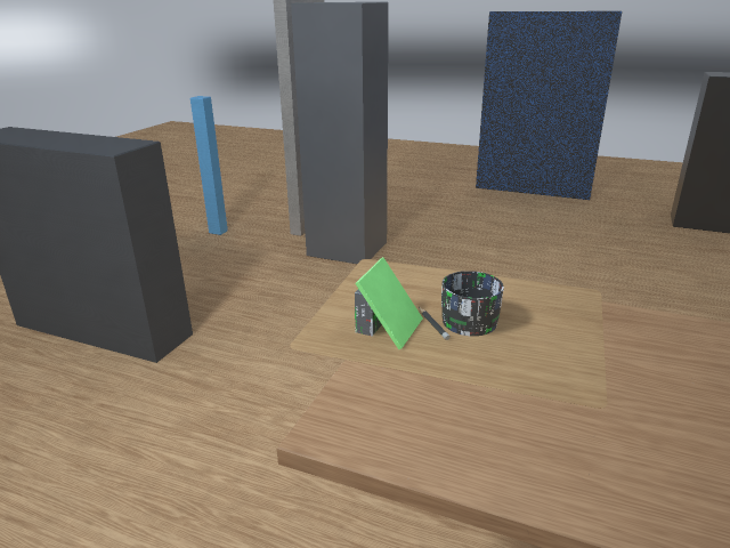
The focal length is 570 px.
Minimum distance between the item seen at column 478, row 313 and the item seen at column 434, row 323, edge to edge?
around 1.1 centimeters

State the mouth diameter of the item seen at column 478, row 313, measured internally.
around 9.6 centimeters

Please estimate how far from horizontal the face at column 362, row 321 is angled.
around 90°

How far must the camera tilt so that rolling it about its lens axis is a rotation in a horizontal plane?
around 64°

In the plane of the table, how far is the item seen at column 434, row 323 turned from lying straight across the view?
around 70°

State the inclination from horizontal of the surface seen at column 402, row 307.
around 54°

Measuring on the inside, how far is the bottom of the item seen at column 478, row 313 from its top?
around 7.0 centimeters

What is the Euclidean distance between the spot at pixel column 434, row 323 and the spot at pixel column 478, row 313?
around 8.2 centimeters

